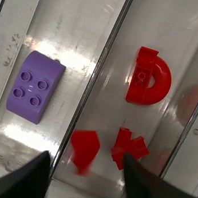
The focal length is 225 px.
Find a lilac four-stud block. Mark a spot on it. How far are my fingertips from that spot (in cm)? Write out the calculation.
Where the fingertips would meet: at (85, 155), depth ≈ 14.9 cm
Lilac four-stud block: at (35, 86), depth ≈ 19.7 cm
Forward = object depth - fingertip depth = 19.7 - 14.9 = 4.8 cm
Right of the fingertips ≈ -4.6 cm
Down from the fingertips ≈ -5.5 cm
Distance = sqrt(forward^2 + right^2 + down^2) = sqrt(4.8^2 + (-4.6)^2 + (-5.5)^2) = 8.6 cm
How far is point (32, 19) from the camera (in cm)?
20.5
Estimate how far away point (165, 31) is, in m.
0.206
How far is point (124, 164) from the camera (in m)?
0.142
